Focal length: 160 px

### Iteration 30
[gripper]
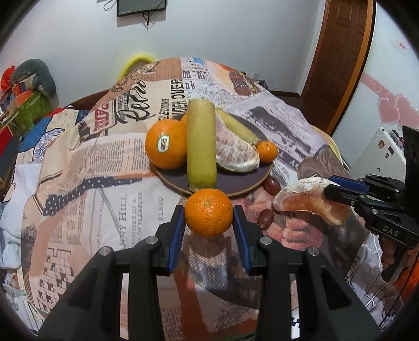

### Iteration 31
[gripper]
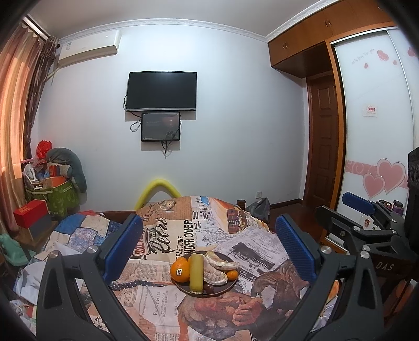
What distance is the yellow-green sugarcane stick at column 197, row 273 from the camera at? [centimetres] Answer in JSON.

{"estimate_cm": 34.7}

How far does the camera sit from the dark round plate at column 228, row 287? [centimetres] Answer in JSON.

{"estimate_cm": 33.6}

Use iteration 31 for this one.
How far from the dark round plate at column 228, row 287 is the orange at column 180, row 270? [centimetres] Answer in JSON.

{"estimate_cm": 13.4}

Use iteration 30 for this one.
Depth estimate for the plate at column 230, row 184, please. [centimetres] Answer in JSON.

{"estimate_cm": 21.1}

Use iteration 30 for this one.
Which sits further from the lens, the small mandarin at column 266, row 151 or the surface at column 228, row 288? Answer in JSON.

{"estimate": "small mandarin at column 266, row 151"}

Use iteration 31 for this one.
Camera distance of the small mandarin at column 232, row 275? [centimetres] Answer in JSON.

{"estimate_cm": 36.5}

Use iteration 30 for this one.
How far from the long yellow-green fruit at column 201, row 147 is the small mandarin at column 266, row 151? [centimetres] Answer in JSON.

{"estimate_cm": 9.8}

